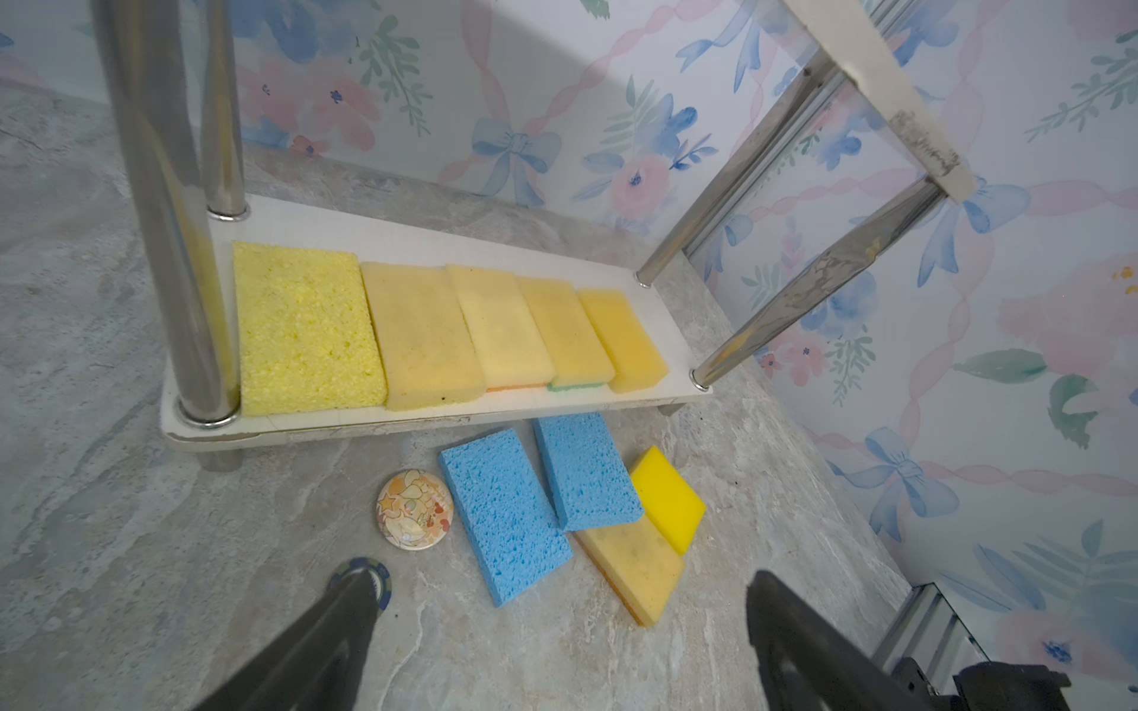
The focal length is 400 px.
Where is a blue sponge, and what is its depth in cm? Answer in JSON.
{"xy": [507, 514], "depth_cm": 33.3}
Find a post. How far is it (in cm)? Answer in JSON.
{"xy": [136, 25], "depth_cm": 9.4}
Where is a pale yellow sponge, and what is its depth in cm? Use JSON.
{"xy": [310, 354], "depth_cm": 25.0}
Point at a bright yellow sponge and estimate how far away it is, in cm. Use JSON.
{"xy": [673, 507], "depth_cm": 41.5}
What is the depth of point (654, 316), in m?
0.530
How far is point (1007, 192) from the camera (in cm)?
56.2
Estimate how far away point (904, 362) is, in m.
0.657
